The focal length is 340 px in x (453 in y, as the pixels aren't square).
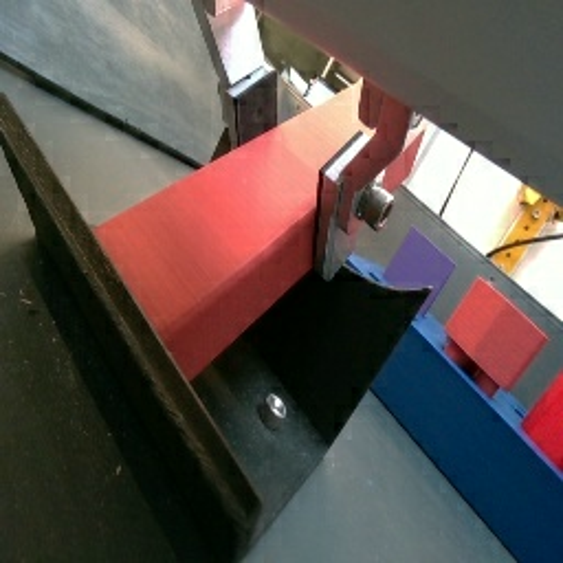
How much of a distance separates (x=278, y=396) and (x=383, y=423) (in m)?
0.116

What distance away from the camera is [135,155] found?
28.7 centimetres

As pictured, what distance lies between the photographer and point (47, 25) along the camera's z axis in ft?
0.825

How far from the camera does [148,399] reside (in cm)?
8.3

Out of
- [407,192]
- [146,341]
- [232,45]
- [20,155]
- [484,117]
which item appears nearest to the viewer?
[484,117]

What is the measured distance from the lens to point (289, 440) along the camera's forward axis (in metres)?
0.137

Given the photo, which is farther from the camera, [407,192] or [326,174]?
[407,192]

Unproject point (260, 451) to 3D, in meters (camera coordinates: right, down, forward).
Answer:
(-0.005, 0.046, 0.122)

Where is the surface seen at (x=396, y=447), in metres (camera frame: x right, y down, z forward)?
(0.079, 0.081, 0.222)

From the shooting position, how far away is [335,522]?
0.438 ft

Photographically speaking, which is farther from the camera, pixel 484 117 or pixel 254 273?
pixel 254 273

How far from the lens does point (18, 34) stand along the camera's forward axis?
0.234 meters

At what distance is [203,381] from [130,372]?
43mm

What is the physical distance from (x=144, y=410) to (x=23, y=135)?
75 millimetres

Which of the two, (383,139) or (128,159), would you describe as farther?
(128,159)

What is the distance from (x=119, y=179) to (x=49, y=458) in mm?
178

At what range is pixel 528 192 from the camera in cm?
53.5

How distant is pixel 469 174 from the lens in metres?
0.611

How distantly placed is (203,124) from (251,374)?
1.046 feet

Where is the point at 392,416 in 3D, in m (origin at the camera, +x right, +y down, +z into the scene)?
(0.088, 0.076, 0.256)

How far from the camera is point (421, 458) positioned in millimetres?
237

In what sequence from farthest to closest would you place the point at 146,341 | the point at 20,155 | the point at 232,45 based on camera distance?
the point at 232,45 > the point at 20,155 > the point at 146,341

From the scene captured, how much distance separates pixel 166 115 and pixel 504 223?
1.799 ft
